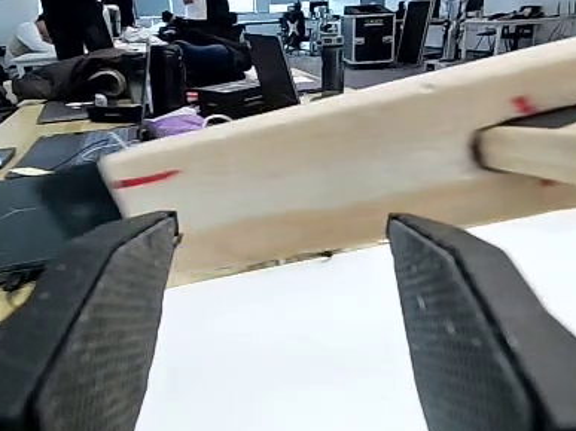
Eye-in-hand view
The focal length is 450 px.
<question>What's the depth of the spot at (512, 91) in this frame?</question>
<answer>In this image, the depth of the spot at (512, 91) is roughly 4.1 inches.</answer>
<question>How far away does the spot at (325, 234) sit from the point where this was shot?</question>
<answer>Seen from the camera, the spot at (325, 234) lies at a depth of 4.8 inches.</answer>
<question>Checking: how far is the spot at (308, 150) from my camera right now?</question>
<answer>The depth of the spot at (308, 150) is 4.4 inches.</answer>
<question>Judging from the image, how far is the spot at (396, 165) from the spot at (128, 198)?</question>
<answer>The straight-line distance between the spot at (396, 165) and the spot at (128, 198) is 2.9 inches.</answer>
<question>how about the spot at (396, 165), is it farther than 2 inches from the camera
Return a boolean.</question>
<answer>true</answer>
